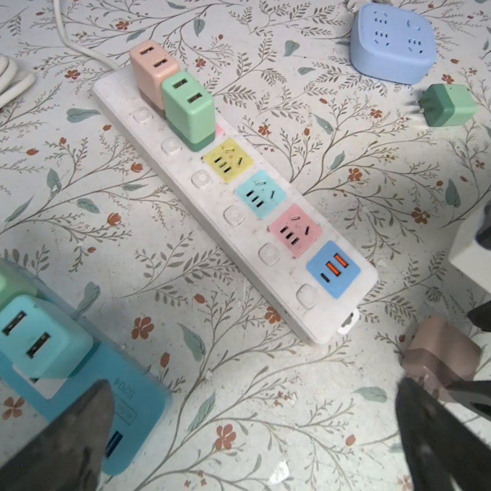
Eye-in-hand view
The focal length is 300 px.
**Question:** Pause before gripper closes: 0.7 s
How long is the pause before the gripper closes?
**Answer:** The pause before the gripper closes is 0.7 s.

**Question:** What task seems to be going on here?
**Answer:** Plugging adapters into a power strip

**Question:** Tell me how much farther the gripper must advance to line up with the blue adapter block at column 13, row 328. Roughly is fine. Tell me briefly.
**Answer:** Looks like 6 cm.

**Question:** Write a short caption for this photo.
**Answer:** A power strip with colourful sockets lies on a floral-patterned surface, surrounded by pastel adapters.

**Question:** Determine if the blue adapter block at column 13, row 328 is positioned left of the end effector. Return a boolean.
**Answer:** true

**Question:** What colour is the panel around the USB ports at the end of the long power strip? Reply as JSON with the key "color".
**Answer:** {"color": "blue"}

